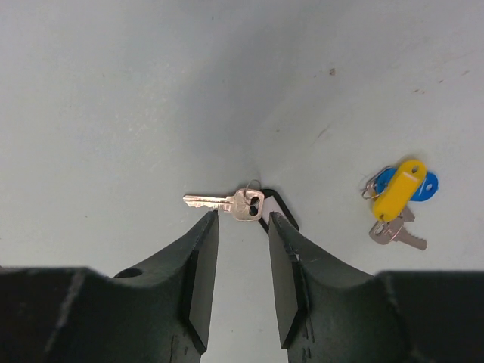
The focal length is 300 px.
the yellow-headed key at [411, 174] maximum length: 1.9 in
depth of the yellow-headed key at [411, 174]: 7.8 in
the silver key at [237, 204] distance from viewpoint: 7.8 in
